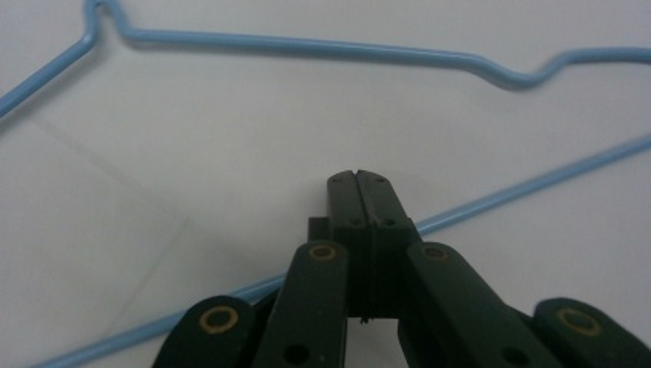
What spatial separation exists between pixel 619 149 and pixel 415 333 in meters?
0.111

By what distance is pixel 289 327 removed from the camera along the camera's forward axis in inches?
1.88

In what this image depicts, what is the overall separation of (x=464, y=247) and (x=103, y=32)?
0.499 feet

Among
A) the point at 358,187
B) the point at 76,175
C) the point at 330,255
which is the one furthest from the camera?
the point at 76,175

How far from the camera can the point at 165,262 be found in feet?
0.357

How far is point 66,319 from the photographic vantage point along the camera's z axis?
105mm

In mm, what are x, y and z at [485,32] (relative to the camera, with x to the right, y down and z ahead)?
(62, -58, 128)

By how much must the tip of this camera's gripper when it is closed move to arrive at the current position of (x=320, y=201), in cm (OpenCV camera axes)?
(-1.0, 0.0, 0.1)

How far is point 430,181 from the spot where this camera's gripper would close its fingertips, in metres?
0.029

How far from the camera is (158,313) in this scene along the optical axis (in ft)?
0.346

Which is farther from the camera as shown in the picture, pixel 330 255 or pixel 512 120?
pixel 512 120

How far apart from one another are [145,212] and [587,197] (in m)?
0.152

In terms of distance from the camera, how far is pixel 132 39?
12.4 centimetres

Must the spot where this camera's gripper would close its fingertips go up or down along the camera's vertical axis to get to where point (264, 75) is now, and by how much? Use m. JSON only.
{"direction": "up", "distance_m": 0.046}

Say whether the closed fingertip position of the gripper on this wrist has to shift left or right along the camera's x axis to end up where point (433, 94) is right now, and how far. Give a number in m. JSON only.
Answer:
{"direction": "right", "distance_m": 0.031}

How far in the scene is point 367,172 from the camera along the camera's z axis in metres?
0.114

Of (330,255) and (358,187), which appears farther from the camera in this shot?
(358,187)

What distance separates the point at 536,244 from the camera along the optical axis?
0.111 metres

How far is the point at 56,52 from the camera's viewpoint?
0.123 m

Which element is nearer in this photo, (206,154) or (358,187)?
(358,187)

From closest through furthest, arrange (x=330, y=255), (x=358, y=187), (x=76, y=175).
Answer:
(x=330, y=255), (x=358, y=187), (x=76, y=175)

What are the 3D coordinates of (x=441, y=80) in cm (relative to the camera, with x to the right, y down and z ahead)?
(4.3, -3.8, 12.3)

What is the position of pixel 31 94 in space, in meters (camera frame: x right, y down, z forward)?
(-0.106, -0.032, 0.119)

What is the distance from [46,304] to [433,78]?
0.151 metres

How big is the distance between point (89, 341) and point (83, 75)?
9.2 centimetres

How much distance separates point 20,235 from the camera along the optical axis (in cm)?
11.0

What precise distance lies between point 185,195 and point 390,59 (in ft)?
0.292
